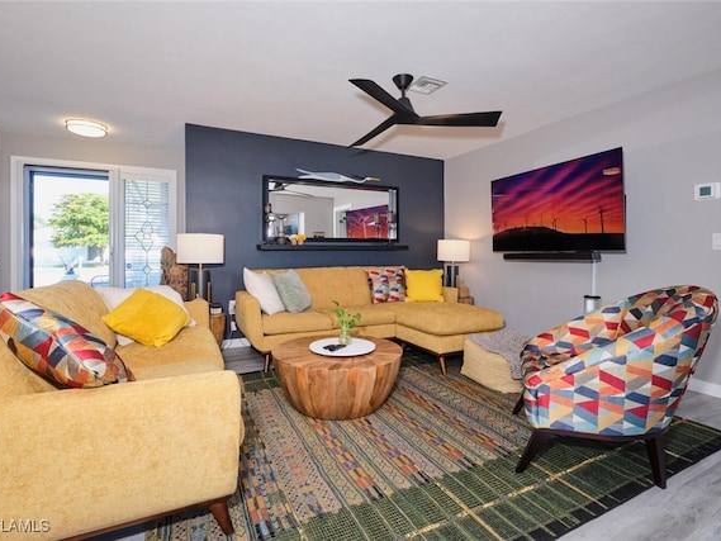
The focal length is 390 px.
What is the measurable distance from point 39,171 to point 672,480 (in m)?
7.32

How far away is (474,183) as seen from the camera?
196 inches

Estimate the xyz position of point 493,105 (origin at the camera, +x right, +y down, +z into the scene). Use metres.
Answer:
(1.19, -1.47, 3.44)

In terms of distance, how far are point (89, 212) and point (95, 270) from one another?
87 cm

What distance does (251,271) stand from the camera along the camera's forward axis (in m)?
3.91

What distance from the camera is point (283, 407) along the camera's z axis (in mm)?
2653

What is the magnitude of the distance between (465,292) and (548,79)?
2.63 metres

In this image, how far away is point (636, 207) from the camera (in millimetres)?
3272

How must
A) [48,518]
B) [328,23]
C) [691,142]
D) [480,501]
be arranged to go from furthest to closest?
[691,142]
[328,23]
[480,501]
[48,518]

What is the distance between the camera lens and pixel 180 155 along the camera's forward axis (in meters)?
5.13

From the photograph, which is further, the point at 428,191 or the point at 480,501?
the point at 428,191

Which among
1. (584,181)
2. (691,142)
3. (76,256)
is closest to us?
(691,142)

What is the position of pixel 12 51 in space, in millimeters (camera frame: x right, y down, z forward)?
(-2284, -1438, 2595)

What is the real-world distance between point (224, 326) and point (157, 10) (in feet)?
9.22

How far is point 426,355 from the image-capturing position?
3.99 m

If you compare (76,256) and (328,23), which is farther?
(76,256)

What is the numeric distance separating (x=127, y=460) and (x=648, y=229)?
381cm

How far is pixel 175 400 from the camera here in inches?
50.1

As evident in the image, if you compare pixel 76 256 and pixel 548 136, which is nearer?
pixel 548 136

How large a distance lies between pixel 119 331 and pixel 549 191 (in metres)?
3.81

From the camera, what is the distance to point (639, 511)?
1594mm

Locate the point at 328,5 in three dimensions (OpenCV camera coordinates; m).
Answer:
(-0.17, -1.41, 2.07)

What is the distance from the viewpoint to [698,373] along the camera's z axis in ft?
9.58
